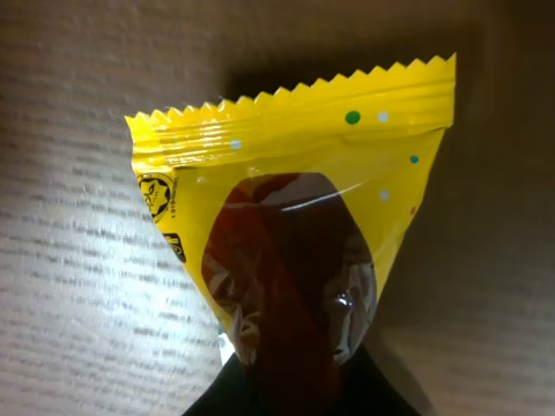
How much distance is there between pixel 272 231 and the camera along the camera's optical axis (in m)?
0.07

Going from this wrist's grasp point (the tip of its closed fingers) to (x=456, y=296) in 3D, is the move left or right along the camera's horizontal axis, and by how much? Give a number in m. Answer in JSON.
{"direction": "right", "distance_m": 0.043}

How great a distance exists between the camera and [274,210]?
0.221 feet

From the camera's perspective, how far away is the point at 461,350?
3.95 inches

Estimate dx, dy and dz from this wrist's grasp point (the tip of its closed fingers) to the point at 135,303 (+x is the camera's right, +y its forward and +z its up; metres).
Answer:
(-0.042, 0.006, 0.009)

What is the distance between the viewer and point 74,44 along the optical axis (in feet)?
0.28

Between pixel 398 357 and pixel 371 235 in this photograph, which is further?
pixel 398 357

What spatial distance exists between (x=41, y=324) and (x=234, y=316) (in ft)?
0.22

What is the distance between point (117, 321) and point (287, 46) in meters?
0.08

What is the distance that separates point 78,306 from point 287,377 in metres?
0.07

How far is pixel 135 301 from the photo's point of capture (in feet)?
0.33

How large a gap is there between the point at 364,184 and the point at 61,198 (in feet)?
0.24

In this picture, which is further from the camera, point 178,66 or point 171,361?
point 171,361

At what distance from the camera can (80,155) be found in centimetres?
9.1

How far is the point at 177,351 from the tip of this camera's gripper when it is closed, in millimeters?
33

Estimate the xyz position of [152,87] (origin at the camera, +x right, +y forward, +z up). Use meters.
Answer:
(-0.028, 0.086, 0.027)

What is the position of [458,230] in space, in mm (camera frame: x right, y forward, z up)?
(45, 91, -6)

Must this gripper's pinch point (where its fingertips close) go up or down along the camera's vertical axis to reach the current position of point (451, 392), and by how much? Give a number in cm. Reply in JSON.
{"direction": "down", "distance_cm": 1.8}

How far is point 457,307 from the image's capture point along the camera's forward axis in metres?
0.10

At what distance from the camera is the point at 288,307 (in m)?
0.07

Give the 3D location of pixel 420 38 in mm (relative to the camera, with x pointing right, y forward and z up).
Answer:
(31, 80, 37)

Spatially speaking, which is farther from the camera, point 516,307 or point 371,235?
point 516,307

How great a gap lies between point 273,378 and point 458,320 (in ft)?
0.19

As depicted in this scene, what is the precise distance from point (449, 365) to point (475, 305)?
0.76 inches

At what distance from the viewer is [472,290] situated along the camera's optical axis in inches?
3.75
